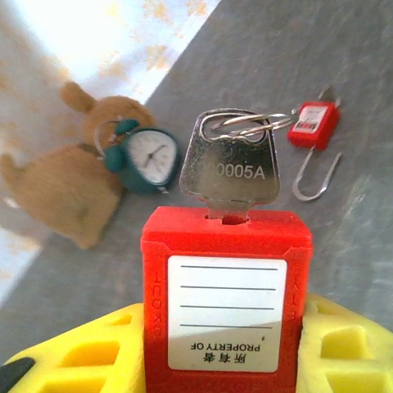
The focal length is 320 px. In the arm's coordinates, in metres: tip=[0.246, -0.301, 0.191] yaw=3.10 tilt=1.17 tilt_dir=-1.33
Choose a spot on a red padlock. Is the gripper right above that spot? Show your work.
Red padlock: at (224, 295)
Spot straight below the gripper: (223, 316)
Offset right in the image ≈ 0.015 m
Offset up in the image ≈ -0.003 m
Image right, in the arm's axes = (cos(yaw), sin(yaw)) = (cos(3.10), sin(3.10)) = (-0.999, 0.042)
Image up, in the arm's axes = (-sin(yaw), cos(yaw)) = (-0.042, -0.999)
Move = offset right × image right + offset up × image up = 0.015 × (-0.999, 0.042) + (-0.003) × (-0.042, -0.999) = (-0.015, 0.004) m
Goal = tip + move = (0.246, -0.301) + (-0.015, 0.004) = (0.231, -0.297) m
Distance to move = √((-0.015)² + 0.004²) = 0.016 m
Lined up (within 0.02 m)? 0.016 < 0.02, so yes
